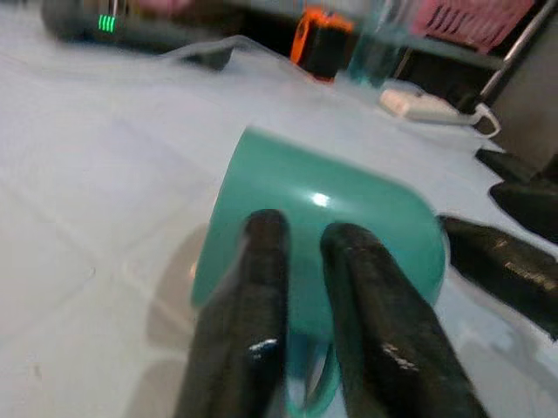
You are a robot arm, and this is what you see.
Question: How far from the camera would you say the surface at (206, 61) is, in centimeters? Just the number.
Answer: 43.3

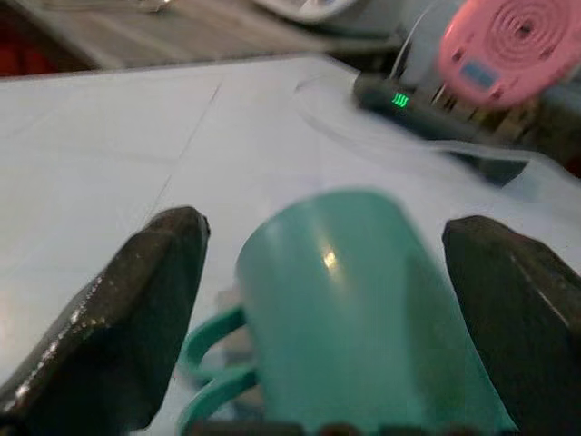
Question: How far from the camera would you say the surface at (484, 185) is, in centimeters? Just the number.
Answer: 35.6

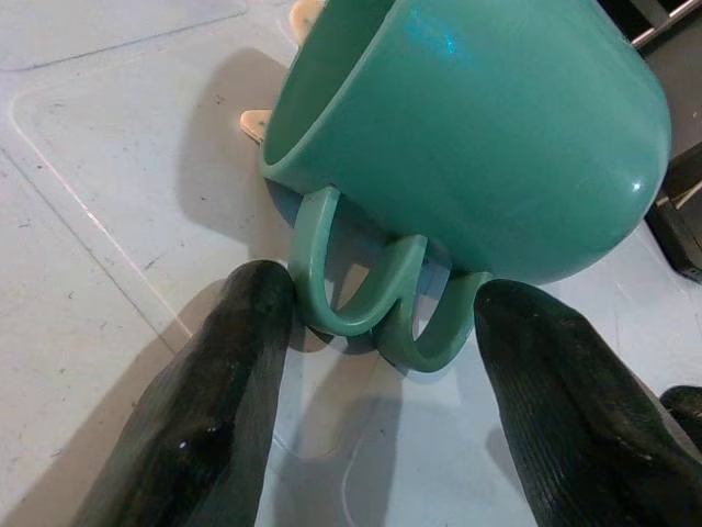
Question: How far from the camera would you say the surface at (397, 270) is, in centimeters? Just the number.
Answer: 11.4

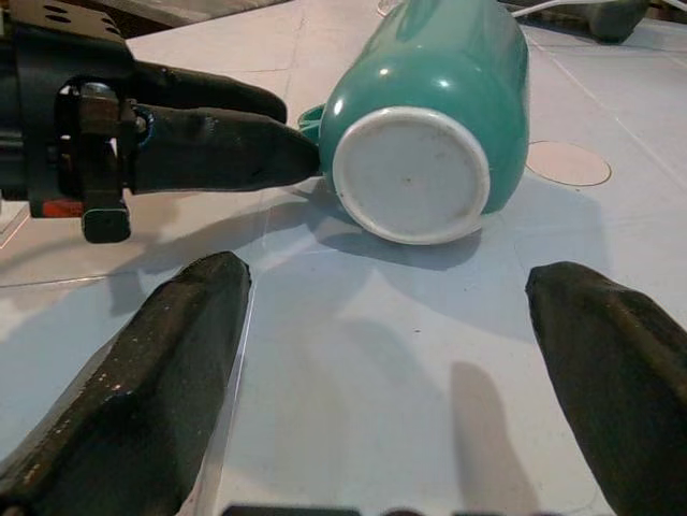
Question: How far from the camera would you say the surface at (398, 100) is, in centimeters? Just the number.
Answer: 13.6

